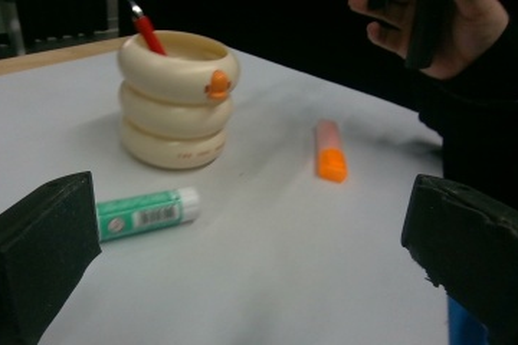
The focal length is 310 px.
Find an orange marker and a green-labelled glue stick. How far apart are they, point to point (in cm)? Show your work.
Orange marker: at (331, 158), depth ≈ 31.9 cm
Green-labelled glue stick: at (143, 213), depth ≈ 20.9 cm
Difference in the image plane ≈ 17.0 cm
Depth difference = 31.9 - 20.9 = 11.0 cm
Straight-line distance = √(difference in the image plane² + depth difference²) = √(17.0² + 11.0²) = 20.2 cm
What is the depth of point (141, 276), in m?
0.195
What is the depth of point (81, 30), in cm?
232.9
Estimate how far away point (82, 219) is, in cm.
7.8
